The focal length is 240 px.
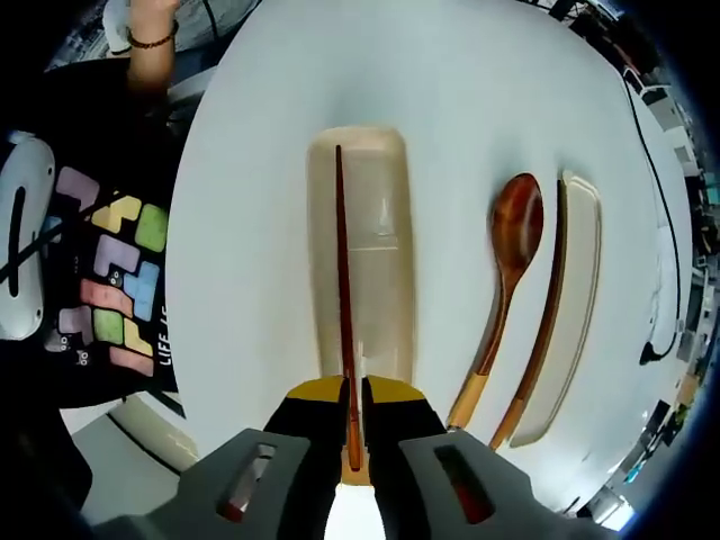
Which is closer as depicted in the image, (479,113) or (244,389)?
(479,113)

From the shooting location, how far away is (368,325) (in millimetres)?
134

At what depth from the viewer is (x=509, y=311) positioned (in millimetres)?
131

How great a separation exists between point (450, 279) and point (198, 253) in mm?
166

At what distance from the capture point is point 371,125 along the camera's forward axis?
12.8cm

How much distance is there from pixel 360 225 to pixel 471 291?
0.254ft

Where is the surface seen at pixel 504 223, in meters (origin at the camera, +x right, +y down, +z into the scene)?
(0.086, -0.026, 0.118)

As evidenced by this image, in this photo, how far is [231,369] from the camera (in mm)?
143

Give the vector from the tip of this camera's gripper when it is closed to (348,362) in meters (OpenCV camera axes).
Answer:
(-0.017, 0.001, 0.006)

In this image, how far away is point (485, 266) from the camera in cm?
13.0

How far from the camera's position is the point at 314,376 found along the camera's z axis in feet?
0.457

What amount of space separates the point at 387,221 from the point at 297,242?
0.053 metres

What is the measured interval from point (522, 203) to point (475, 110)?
0.242ft

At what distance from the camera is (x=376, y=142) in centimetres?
12.5

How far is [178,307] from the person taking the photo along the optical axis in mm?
143

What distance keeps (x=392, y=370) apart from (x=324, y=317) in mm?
53

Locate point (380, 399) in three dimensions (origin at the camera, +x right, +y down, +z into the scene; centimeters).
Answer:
(0.8, 4.8, 7.6)

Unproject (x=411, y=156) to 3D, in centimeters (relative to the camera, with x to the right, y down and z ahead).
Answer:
(3.2, -6.6, 12.8)

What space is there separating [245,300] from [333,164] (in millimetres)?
100

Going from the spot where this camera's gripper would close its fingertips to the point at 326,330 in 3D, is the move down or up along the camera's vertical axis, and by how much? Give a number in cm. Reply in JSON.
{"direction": "up", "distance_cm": 1.9}

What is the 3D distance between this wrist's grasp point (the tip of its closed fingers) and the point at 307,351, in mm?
44

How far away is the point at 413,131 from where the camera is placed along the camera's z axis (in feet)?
0.416

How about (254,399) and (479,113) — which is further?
(254,399)

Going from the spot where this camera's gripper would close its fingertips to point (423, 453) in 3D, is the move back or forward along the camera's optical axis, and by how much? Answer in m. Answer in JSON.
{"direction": "back", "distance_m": 0.081}
